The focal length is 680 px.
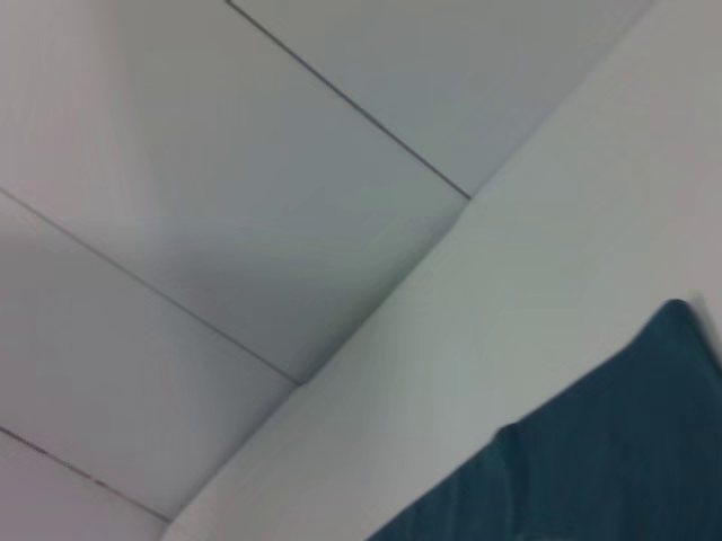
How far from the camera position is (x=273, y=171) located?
2.941ft

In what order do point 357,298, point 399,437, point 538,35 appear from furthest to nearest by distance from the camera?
point 357,298
point 538,35
point 399,437

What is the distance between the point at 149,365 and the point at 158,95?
429mm

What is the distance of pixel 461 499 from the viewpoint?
0.52m

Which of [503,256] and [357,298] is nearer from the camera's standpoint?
[503,256]

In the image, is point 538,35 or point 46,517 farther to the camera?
point 46,517

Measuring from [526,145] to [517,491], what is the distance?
48.8 cm

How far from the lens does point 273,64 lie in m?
0.83

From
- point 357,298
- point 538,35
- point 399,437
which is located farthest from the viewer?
point 357,298

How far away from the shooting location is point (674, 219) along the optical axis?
0.51 m

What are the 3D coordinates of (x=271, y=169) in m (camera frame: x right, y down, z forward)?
(-0.127, -0.135, 0.895)

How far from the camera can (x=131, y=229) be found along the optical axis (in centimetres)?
95.5

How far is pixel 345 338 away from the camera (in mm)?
1012

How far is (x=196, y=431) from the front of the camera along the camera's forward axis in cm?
112.3

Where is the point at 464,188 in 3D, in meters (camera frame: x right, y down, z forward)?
(0.125, -0.109, 0.889)

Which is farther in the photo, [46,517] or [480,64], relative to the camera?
[46,517]

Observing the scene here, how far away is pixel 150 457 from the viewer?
3.799 ft

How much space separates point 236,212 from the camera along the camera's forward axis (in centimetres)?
92.9

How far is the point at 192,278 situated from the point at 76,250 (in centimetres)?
16.6

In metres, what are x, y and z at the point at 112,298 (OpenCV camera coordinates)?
(-0.376, 0.038, 1.012)

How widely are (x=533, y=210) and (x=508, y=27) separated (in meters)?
0.23

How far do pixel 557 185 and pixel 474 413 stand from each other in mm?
267

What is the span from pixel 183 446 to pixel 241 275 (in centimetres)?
35.3
